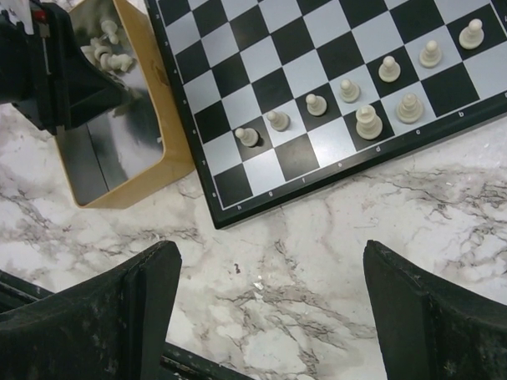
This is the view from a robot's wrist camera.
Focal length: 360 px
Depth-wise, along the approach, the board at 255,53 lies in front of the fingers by 225 mm.
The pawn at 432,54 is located 200 mm from the end effector's fingertips.
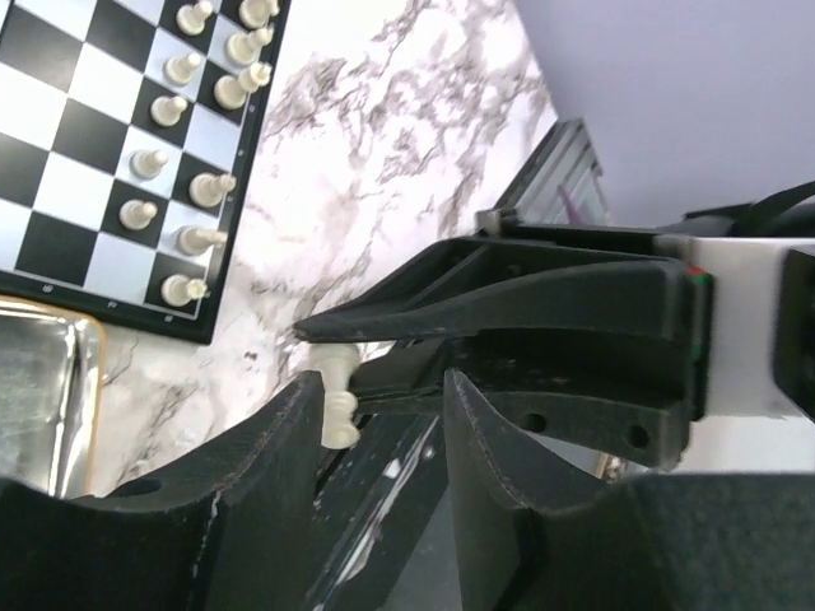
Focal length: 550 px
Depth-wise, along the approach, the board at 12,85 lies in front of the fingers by 174 mm.
